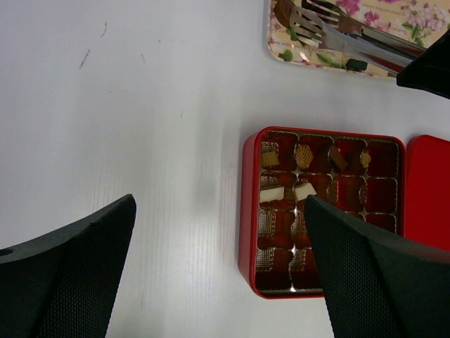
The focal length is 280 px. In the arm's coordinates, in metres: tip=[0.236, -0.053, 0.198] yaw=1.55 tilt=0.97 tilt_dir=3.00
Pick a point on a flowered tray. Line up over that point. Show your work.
Flowered tray: pixel (419, 21)
Going straight down, the gripper lands at: (194, 197)
Gap right in the picture: about 0.316 m
Gap up in the picture: about 0.251 m
Picture right, in the arm's axes = (cos(yaw), sin(yaw)) = (cos(1.55), sin(1.55)) = (0.021, 1.000)
Picture up, in the arm's axes = (-sin(yaw), cos(yaw)) = (-1.000, 0.021)
Move = gap right * picture right + gap up * picture up = 0.316 * (0.021, 1.000) + 0.251 * (-1.000, 0.021) = (-0.244, 0.321) m
New position = tip + move = (0.236, -0.053) + (-0.244, 0.321) = (-0.008, 0.268) m
Distance to move = sqrt((-0.244)^2 + 0.321^2) = 0.403 m
Lined up to begin with (within 0.02 m)? 0.403 >= 0.02, so no
